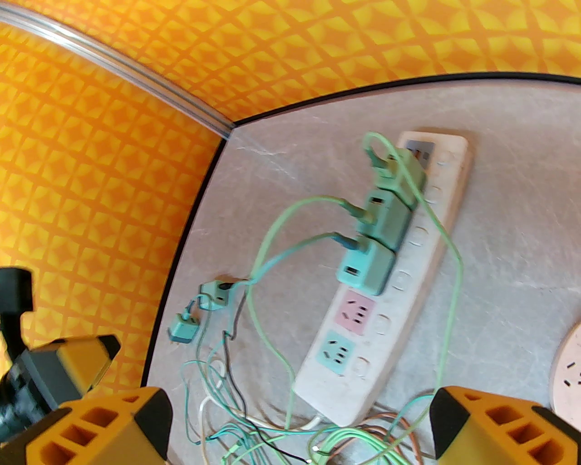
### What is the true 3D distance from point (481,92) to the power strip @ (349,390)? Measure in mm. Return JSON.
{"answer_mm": 358}

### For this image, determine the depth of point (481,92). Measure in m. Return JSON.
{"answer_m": 0.270}

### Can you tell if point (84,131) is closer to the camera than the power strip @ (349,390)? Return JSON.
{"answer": false}

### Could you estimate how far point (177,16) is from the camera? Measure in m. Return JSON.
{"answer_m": 0.339}

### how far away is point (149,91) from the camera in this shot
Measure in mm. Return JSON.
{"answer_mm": 524}

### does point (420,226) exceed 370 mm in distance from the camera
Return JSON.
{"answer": false}

